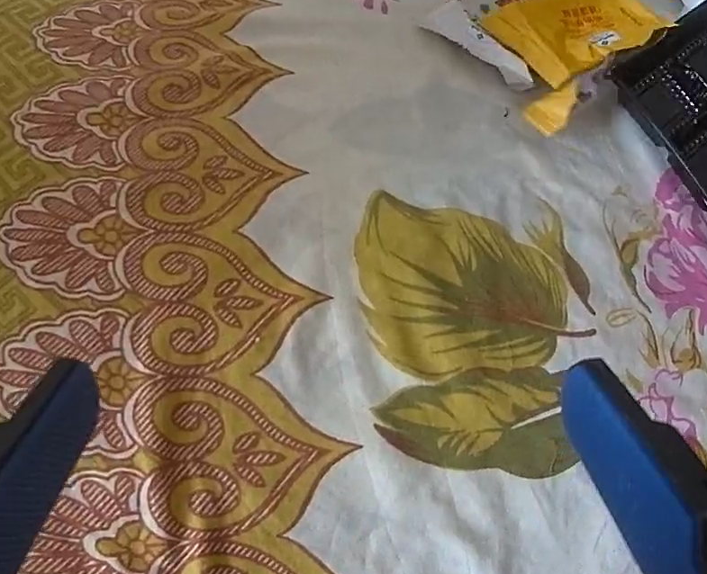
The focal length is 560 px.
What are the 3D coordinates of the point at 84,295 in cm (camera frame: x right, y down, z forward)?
(-10.2, 0.6, 19.4)

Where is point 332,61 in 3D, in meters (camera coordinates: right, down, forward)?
(-0.010, -0.117, 0.273)

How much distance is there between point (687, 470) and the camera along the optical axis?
7.5cm

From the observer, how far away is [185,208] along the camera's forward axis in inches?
8.67

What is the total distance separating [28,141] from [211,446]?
0.504 ft

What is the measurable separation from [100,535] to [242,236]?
13.0cm

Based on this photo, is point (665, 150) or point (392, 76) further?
point (665, 150)

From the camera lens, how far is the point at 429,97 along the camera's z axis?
279 mm

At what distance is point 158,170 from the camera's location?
222 millimetres

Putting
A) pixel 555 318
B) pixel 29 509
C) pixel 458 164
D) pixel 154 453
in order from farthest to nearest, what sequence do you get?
1. pixel 458 164
2. pixel 555 318
3. pixel 154 453
4. pixel 29 509

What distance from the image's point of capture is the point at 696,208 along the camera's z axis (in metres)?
0.30

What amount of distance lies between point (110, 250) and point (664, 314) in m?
0.27

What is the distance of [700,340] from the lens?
26.6 centimetres

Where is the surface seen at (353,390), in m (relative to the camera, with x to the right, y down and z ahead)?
(0.000, 0.040, 0.209)

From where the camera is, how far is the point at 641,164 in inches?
12.00

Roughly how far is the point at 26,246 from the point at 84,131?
6.2 centimetres

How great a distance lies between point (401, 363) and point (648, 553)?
0.15 meters

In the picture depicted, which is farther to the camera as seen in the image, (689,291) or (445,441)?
(689,291)

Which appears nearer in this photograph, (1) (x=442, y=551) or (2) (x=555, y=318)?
(1) (x=442, y=551)

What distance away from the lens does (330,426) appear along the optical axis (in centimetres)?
20.1

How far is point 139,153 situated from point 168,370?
98 mm

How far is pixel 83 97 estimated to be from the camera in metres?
0.23

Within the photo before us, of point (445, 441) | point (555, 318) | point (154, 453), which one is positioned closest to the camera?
point (154, 453)
